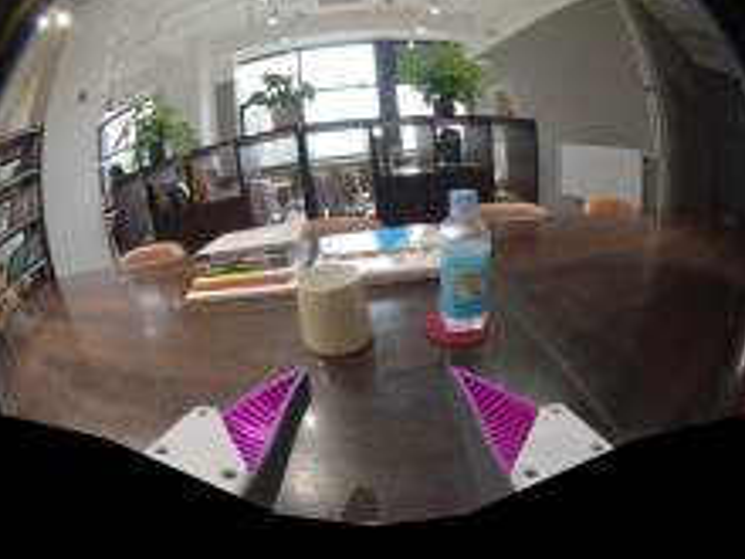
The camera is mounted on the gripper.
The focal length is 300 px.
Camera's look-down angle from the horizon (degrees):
24
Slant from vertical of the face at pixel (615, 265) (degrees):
90
